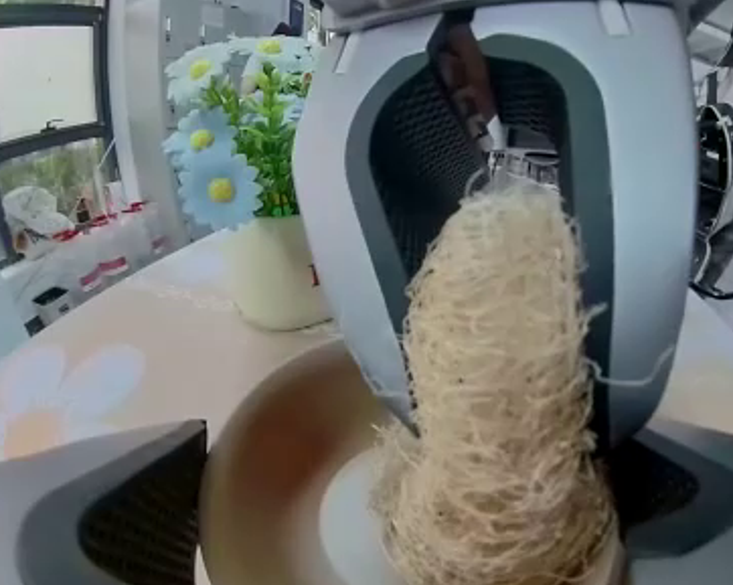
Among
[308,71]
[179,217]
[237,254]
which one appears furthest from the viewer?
[179,217]

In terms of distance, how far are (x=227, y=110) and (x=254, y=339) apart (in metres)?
0.143

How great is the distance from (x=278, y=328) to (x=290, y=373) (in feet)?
0.331

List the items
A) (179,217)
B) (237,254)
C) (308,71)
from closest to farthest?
(308,71)
(237,254)
(179,217)

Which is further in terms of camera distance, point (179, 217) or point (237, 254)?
point (179, 217)

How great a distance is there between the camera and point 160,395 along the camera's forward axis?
16.3cm

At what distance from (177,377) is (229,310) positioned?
7.3cm

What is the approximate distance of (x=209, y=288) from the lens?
0.271m

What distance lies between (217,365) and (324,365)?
0.336ft

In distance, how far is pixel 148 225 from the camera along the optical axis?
1937mm

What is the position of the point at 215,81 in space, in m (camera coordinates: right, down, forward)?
(-0.078, -0.102, 0.127)

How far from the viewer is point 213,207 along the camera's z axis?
0.444 feet

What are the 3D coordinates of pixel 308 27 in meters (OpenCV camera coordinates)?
(-0.857, -3.366, 3.145)

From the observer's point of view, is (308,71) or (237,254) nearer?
(308,71)

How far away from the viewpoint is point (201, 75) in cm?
11.8

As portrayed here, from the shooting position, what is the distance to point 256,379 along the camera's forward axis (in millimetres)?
176

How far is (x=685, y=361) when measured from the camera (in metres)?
0.153

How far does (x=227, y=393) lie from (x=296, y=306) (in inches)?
2.75

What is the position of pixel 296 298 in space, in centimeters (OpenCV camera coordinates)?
(-4.7, 0.4, 20.3)

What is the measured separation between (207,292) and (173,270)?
79mm

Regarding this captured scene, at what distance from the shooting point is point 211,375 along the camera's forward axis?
17.8 centimetres

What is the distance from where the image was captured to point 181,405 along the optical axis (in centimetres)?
15.8
